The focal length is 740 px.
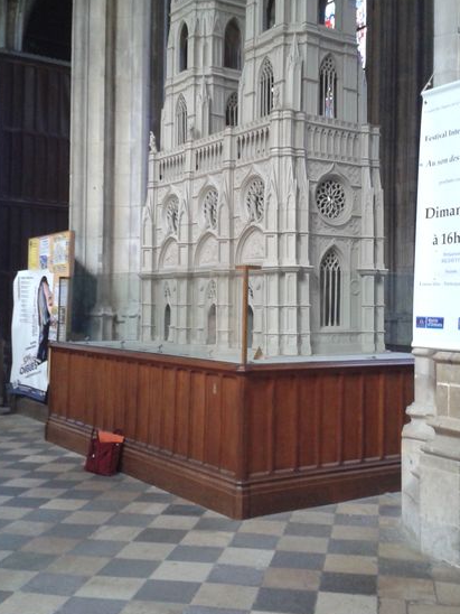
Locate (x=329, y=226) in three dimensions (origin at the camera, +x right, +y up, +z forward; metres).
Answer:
(1.11, 0.89, 8.20)

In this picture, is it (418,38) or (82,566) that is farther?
(418,38)

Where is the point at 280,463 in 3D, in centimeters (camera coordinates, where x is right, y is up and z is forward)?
(40, -123, 590)

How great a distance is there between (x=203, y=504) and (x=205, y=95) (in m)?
5.88

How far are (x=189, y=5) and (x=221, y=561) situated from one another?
785 cm

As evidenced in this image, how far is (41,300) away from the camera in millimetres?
10436

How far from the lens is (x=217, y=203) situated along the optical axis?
8916mm

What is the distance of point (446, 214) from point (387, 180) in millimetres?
13510

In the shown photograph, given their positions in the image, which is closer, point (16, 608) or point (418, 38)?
point (16, 608)

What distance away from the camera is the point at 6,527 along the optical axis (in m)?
5.38

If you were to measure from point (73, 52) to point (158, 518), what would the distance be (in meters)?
8.51

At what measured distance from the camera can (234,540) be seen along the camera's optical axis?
510cm

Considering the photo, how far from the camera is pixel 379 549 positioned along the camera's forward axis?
16.1 ft

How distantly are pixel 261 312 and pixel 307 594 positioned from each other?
4365mm

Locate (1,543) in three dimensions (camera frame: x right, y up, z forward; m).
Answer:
(-1.52, -1.57, 5.02)

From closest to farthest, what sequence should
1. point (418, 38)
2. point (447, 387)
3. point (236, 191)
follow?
point (447, 387) < point (236, 191) < point (418, 38)

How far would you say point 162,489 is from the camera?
6470 millimetres

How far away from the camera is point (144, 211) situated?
408 inches

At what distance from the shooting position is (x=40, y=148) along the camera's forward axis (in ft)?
61.0

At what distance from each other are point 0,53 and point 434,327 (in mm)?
15921

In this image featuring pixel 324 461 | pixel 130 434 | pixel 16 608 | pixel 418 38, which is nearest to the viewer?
pixel 16 608

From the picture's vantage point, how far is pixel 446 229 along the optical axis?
4.93 m

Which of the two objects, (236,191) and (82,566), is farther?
(236,191)
